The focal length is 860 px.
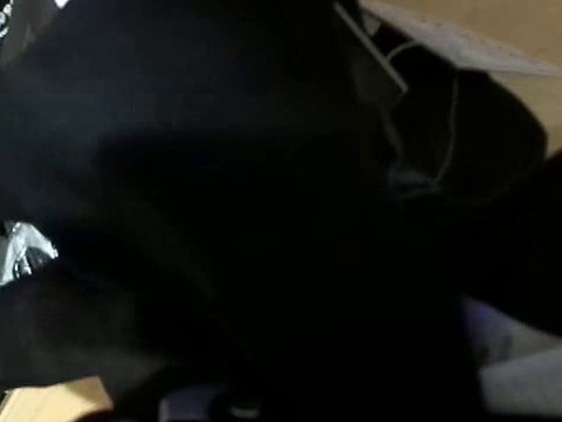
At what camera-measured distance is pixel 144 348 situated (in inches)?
5.48

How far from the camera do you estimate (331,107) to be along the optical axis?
0.122 m

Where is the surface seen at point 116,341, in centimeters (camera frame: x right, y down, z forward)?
(-2.8, 2.2, 14.1)

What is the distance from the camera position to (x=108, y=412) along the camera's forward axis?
0.122 meters

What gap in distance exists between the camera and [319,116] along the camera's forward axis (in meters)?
0.122

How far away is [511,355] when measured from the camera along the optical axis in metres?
0.128

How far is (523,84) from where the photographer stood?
35.7cm

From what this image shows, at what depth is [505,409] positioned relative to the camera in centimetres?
12.7

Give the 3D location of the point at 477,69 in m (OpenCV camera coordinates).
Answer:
(0.072, -0.053, 0.353)

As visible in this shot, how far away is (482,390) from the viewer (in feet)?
0.412

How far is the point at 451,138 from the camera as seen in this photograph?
0.338 m

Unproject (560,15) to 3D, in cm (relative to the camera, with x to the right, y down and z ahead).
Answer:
(10.0, -7.1, 35.1)
